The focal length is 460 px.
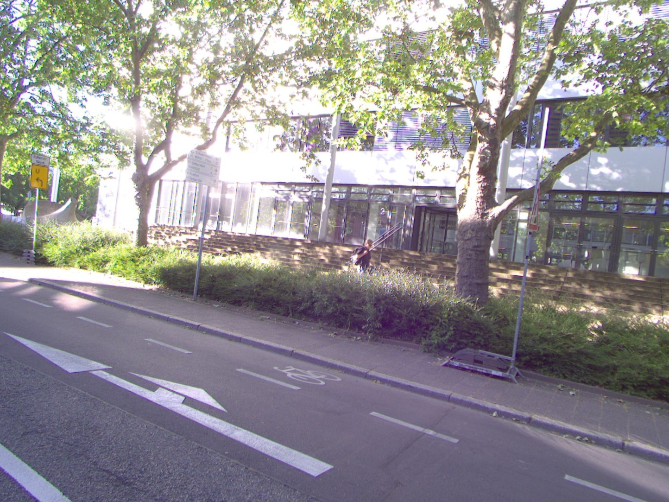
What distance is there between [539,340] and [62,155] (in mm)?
21593

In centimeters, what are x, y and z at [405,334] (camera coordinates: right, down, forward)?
(137, 156, 883)

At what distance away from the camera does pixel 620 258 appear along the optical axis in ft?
59.2

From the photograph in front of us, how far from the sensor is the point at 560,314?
8953mm

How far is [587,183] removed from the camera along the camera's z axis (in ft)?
61.1

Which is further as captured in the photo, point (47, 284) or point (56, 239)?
point (56, 239)

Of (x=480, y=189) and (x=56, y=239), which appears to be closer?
(x=480, y=189)

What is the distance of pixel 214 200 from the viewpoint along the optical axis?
1404 inches

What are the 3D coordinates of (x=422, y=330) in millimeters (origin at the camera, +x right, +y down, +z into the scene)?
(1631, 1424, 8434)

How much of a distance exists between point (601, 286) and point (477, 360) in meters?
8.64

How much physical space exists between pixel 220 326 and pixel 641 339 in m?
7.29

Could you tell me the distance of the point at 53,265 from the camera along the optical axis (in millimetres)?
14976

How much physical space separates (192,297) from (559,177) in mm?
8718

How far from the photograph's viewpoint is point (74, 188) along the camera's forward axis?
5484cm

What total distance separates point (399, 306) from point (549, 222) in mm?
21712

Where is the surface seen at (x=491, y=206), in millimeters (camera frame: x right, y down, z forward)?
(2983, -811, 8708)

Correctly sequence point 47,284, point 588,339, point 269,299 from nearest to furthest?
point 588,339 → point 269,299 → point 47,284

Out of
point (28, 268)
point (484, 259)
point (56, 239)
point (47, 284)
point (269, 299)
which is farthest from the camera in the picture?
point (56, 239)

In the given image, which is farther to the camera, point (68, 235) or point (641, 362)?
point (68, 235)

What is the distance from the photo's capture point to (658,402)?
651 cm

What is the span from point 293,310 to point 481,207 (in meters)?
4.45

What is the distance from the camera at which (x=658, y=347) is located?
23.4 feet

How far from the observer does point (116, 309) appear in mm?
9804
